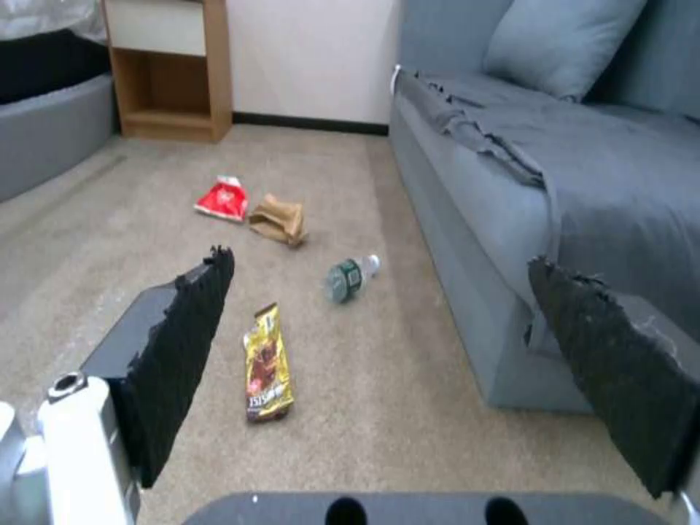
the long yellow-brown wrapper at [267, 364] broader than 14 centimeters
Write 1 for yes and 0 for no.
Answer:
0
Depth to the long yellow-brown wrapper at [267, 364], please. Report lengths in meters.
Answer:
approximately 0.636 meters
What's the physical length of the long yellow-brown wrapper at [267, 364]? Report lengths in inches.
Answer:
approximately 7.8 inches
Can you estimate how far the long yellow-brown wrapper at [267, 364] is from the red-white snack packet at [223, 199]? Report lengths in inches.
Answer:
approximately 21.7 inches
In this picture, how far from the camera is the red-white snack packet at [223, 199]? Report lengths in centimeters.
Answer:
approximately 105.3 centimeters
